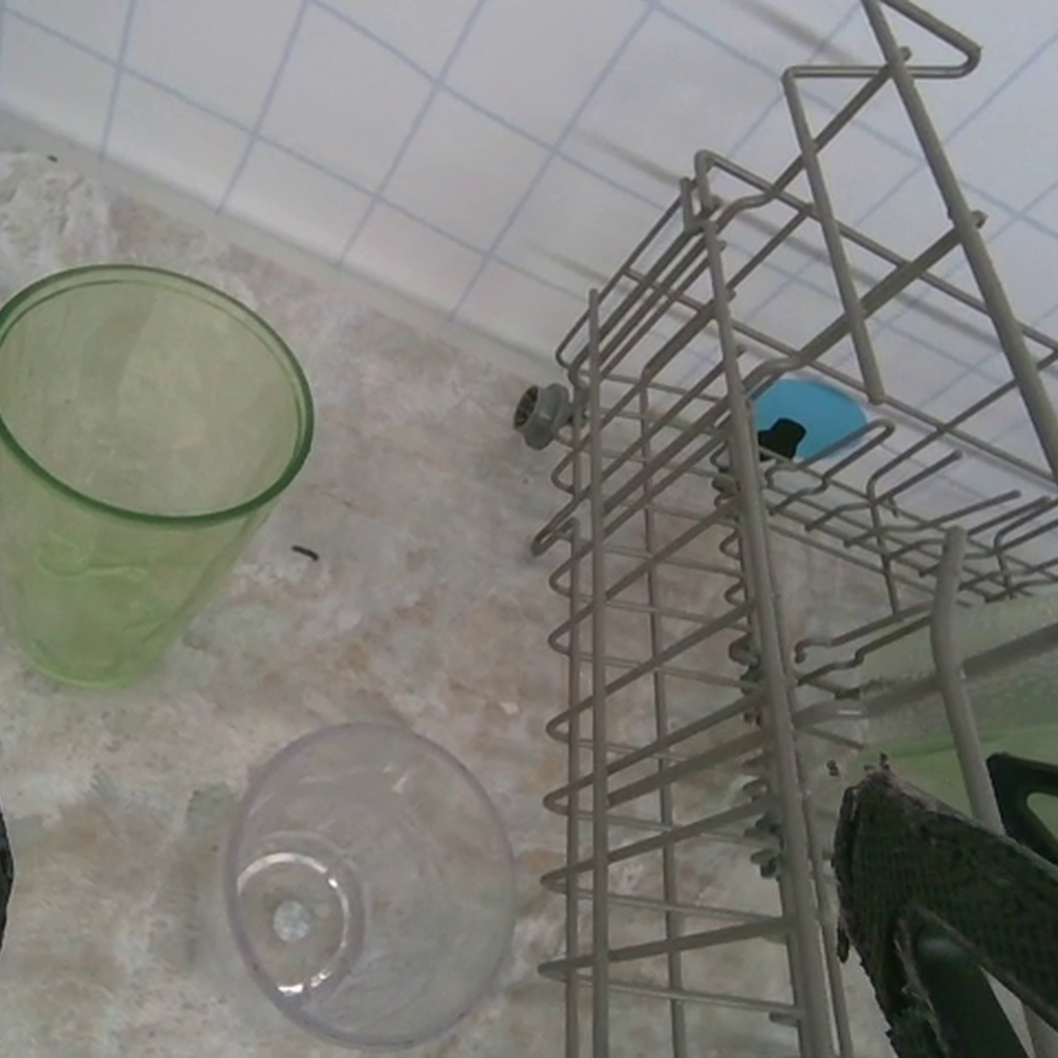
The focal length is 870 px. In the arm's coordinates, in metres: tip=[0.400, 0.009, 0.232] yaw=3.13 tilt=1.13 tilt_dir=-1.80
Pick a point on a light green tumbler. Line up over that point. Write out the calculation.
Light green tumbler: at (148, 413)
Going straight down, the gripper lands at: (119, 1020)
Offset right in the image ≈ -0.034 m, after correcting for the viewing angle (in raw pixels, the point is right of the landing spot)
Offset up in the image ≈ 0.158 m
Image right, in the arm's axes = (cos(yaw), sin(yaw)) = (cos(3.13), sin(3.13)) = (-1.000, 0.012)
Image up, in the arm's axes = (-sin(yaw), cos(yaw)) = (-0.012, -1.000)
Move = offset right × image right + offset up × image up = -0.034 × (-1.000, 0.012) + 0.158 × (-0.012, -1.000) = (0.032, -0.158) m
New position = tip + move = (0.400, 0.009) + (0.032, -0.158) = (0.432, -0.149) m
Distance to move = √(0.032² + (-0.158)²) = 0.161 m
Already lined up (within 0.02 m)? 0.161 ≥ 0.02, so no
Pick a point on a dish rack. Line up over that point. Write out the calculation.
Dish rack: at (761, 505)
Going straight down, the gripper lands at: (119, 1020)
Offset right in the image ≈ 0.140 m
Offset up in the image ≈ 0.127 m
Image right, in the arm's axes = (cos(yaw), sin(yaw)) = (cos(3.13), sin(3.13)) = (-1.000, 0.012)
Image up, in the arm's axes = (-sin(yaw), cos(yaw)) = (-0.012, -1.000)
Move = offset right × image right + offset up × image up = 0.140 × (-1.000, 0.012) + 0.127 × (-0.012, -1.000) = (-0.142, -0.125) m
New position = tip + move = (0.400, 0.009) + (-0.142, -0.125) = (0.258, -0.116) m
Distance to move = √((-0.142)² + (-0.125)²) = 0.189 m
Already lined up (within 0.02 m)? 0.189 ≥ 0.02, so no
